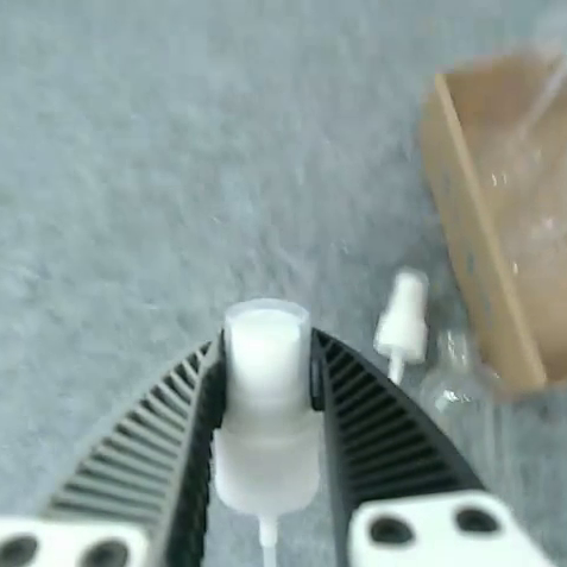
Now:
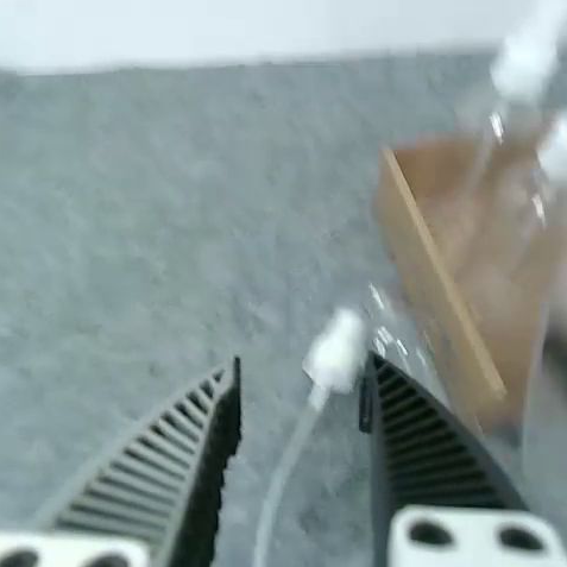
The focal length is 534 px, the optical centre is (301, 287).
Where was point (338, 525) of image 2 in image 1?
hidden
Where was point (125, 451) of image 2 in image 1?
on the gripper
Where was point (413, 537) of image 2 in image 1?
on the gripper
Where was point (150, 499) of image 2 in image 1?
on the gripper
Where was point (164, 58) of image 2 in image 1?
out of view
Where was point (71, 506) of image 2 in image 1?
on the gripper
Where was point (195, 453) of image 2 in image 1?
on the gripper
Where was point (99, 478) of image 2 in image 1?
on the gripper
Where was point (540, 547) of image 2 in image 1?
on the gripper
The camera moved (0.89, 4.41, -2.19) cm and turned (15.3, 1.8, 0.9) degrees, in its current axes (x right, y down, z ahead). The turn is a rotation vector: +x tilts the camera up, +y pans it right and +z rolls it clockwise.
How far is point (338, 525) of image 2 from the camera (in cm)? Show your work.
Match in image 1: hidden, so can't triangulate
Depth ≈ 23.2 cm
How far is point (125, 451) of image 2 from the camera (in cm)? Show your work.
Match in image 1: it moves with the camera, so can't triangulate
Depth ≈ 9.5 cm
